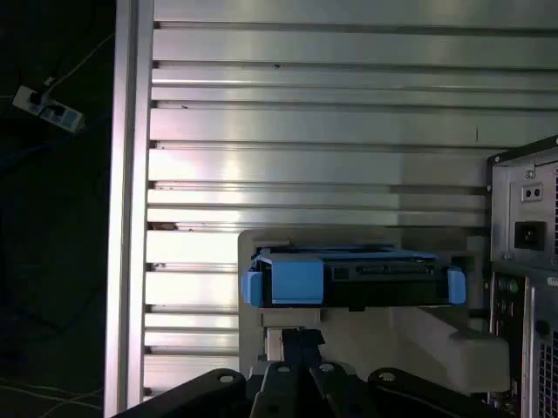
Can you tell how far pixel column 507, row 371 is from the camera in centimeters? Reply in plain English. The camera sees pixel column 507, row 371 at a depth of 18.7 centimeters.
Can you tell how far pixel column 79, row 112 is from the camera in centimeters? Reply in plain English. The camera sees pixel column 79, row 112 at a depth of 114.9 centimeters.
Can you tell how far the power strip at column 48, row 106 is from the camera in centimeters? Reply in plain English. The camera sees the power strip at column 48, row 106 at a depth of 114.4 centimeters.
Can you tell how far pixel column 157, row 157 is from the camera in centimeters? Reply in plain English. The camera sees pixel column 157, row 157 at a depth of 33.9 centimeters.
Can you tell how far pixel column 320, row 287 is from the camera in centimeters? Reply in plain English. The camera sees pixel column 320, row 287 at a depth of 17.6 centimeters.
Can you tell how far pixel column 107, row 185 is from the camera in centimeters? Reply in plain English. The camera sees pixel column 107, row 185 at a depth of 114.3 centimeters.
Tell me how far into the scene pixel column 23, row 108 sits, measured from the camera. Answer in centimeters. Reply in plain English. Measured from the camera, pixel column 23, row 108 is 113.9 centimeters away.
